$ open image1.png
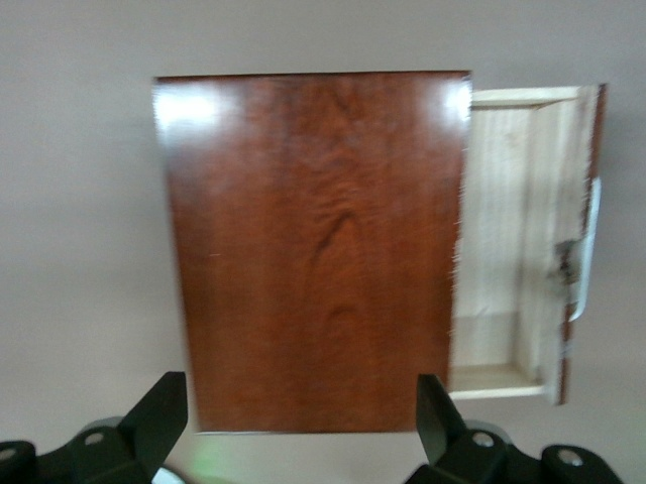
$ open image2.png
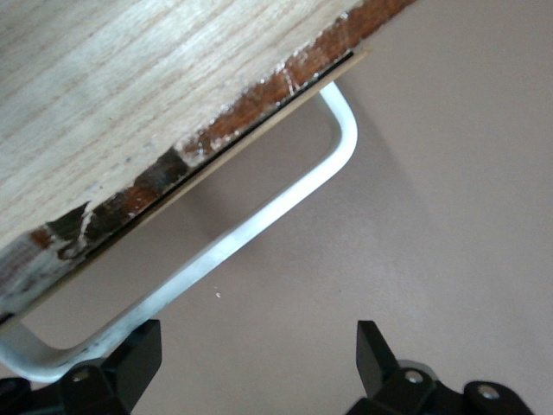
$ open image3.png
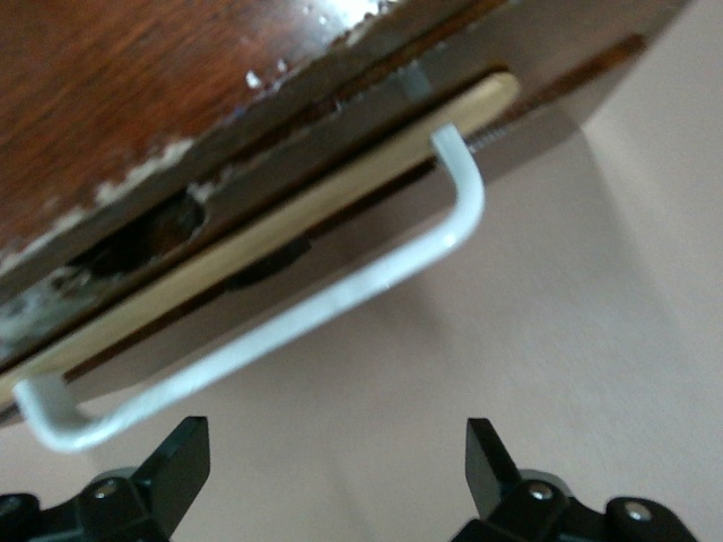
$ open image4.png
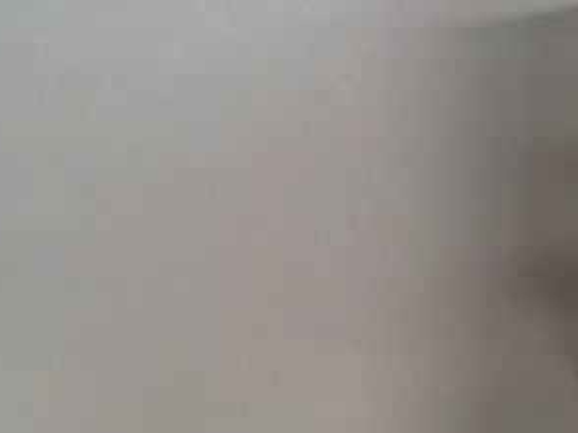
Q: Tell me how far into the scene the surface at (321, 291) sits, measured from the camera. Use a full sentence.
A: Judging by eye, the surface at (321, 291) is 66.7 centimetres from the camera.
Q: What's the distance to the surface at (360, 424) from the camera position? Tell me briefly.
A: The surface at (360, 424) is at a depth of 68.6 centimetres.
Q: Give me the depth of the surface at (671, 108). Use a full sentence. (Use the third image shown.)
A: Judging by eye, the surface at (671, 108) is 25.4 centimetres from the camera.
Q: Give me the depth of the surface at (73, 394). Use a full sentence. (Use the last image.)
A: The range from the camera to the surface at (73, 394) is 73.4 centimetres.
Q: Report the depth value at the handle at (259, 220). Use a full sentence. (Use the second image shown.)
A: The photo places the handle at (259, 220) at a depth of 14.3 centimetres.
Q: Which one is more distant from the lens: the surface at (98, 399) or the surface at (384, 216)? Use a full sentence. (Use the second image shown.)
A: When the surface at (98, 399) and the surface at (384, 216) are compared by camera distance, the farther is the surface at (384, 216).
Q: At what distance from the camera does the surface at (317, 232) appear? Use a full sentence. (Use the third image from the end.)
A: The camera sees the surface at (317, 232) at a depth of 29.1 centimetres.
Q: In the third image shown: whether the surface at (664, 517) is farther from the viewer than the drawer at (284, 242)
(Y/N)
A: N.
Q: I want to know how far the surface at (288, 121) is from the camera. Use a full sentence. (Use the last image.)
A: The camera is separated from the surface at (288, 121) by 64.2 centimetres.
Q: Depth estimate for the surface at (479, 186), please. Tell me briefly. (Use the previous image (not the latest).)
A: The surface at (479, 186) is at a depth of 12.5 centimetres.
